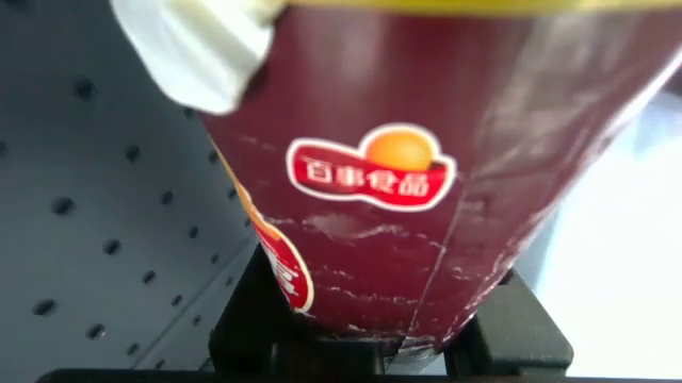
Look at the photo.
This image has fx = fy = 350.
- What distance is there between the spot at [150, 249] and the spot at [67, 143] (inches)?
= 2.1
- What distance is there between the spot at [617, 179] and the spot at [179, 280] (inches)?
= 13.3
- What distance is there between the spot at [100, 198] and the spot at [175, 146] (inches)?
= 1.2
- The spot at [175, 146] closer than 12 inches to the lens?
= yes
- Tell me the distance from the viewpoint to the spot at [150, 249]. I need it in inches.
= 5.4
- what's the gap in depth from the spot at [593, 246] to the spot at [617, 179]
I need it in inches.
= 1.7
